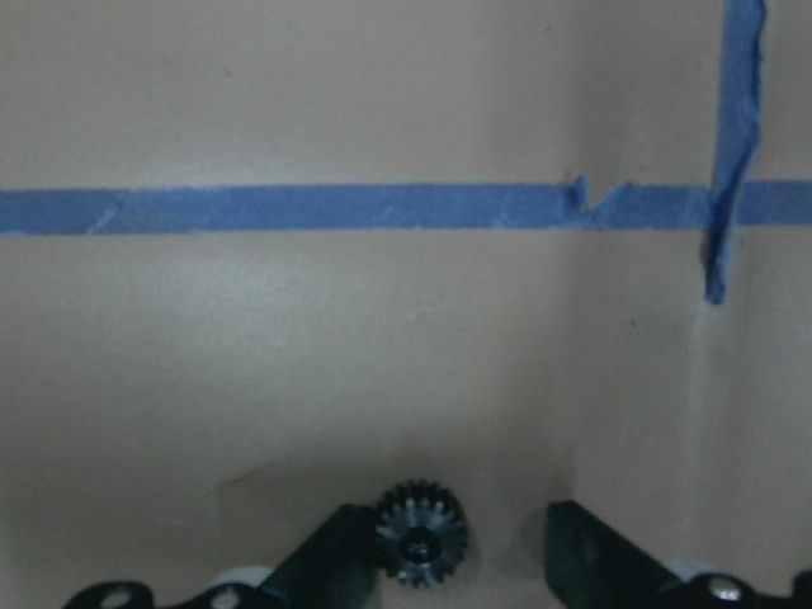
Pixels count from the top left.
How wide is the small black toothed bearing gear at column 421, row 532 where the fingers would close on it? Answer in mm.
21 mm.
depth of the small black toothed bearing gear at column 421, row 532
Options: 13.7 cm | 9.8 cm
13.7 cm
